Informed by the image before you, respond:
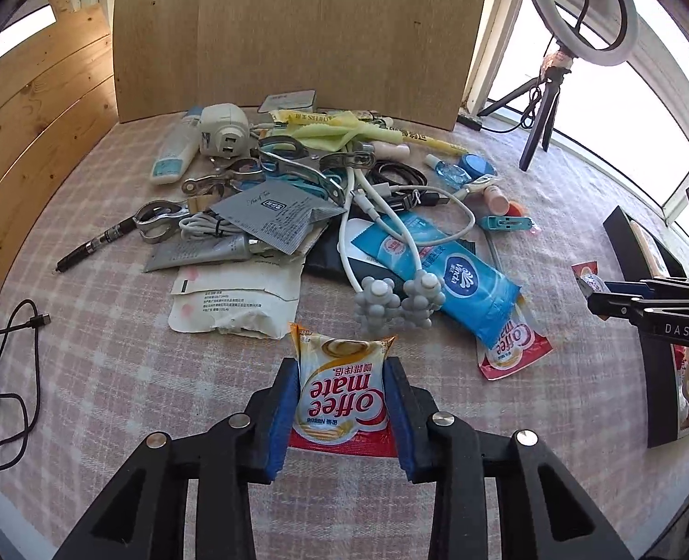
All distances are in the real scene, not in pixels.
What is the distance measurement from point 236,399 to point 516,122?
2.057 feet

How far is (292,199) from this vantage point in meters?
0.203

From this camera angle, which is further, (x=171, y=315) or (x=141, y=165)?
(x=141, y=165)

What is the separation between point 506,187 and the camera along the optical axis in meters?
0.301

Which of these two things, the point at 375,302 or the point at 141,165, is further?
the point at 141,165

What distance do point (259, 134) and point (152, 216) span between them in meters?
0.148

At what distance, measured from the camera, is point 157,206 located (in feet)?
0.647

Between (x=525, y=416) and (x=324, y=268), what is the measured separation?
183mm

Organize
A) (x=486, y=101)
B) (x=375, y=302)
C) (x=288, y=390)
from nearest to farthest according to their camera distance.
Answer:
(x=288, y=390) → (x=375, y=302) → (x=486, y=101)

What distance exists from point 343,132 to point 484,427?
26.9 centimetres

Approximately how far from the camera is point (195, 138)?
0.827 feet

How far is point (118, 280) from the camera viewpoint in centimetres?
17.9

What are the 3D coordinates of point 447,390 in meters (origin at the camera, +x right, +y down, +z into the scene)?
(0.067, 0.071, 0.167)

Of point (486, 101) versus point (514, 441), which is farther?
point (486, 101)

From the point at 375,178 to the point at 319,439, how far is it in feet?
0.726

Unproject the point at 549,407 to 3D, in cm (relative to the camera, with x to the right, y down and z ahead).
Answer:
(15.9, 9.7, 16.3)

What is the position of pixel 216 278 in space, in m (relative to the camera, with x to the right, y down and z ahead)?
(-0.085, -0.002, 0.176)

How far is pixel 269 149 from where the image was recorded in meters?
0.238

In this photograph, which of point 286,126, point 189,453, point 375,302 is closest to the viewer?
point 189,453

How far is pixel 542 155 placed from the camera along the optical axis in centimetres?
39.3

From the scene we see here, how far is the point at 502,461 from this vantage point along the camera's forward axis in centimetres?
6.0

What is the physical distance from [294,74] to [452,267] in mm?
322

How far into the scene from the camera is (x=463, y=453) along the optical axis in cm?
6.0
